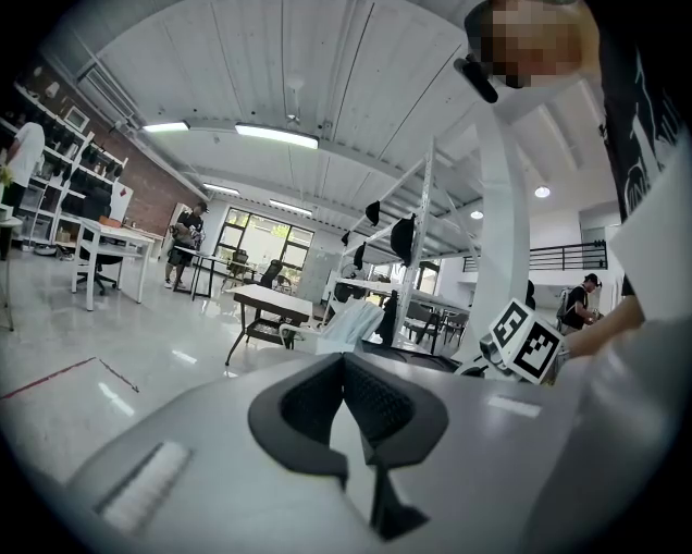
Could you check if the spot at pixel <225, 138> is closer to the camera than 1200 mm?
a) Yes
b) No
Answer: b)
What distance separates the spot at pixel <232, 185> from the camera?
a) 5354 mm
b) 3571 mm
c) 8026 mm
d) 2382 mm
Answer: b)
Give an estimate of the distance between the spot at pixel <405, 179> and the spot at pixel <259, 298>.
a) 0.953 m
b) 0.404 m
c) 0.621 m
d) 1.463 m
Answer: d)
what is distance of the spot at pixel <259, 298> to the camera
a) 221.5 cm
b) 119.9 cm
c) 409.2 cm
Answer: b)
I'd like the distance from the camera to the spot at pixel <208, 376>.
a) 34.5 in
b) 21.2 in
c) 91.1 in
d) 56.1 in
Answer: a)
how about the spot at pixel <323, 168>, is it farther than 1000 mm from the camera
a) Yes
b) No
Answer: a)
